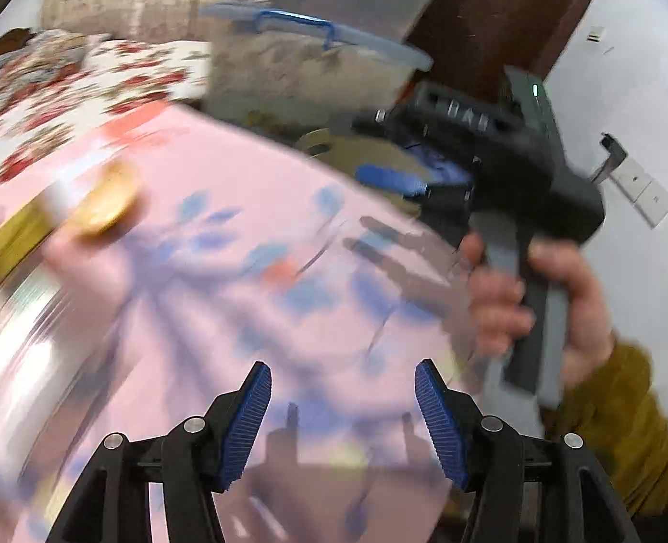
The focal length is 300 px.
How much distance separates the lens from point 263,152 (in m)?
0.324

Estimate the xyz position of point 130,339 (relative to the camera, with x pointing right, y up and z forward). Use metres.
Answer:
(-0.127, -0.039, 0.149)

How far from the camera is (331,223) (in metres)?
0.273

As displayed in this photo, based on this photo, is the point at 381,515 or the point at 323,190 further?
the point at 323,190

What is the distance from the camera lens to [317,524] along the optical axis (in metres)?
0.115

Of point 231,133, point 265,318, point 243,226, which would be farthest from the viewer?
point 231,133

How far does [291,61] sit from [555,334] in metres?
0.565

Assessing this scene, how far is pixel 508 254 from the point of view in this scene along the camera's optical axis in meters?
0.146

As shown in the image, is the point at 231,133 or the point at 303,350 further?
the point at 231,133

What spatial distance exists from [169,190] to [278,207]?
0.110 meters

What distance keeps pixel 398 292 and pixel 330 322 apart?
71 mm

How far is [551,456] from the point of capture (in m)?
0.055

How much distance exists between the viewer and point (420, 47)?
986 millimetres

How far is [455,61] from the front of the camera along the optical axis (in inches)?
38.23

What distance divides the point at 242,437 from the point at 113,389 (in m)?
0.110

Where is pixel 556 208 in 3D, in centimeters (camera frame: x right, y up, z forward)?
(11.8, 3.7, 12.2)

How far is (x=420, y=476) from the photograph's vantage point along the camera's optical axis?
0.481ft
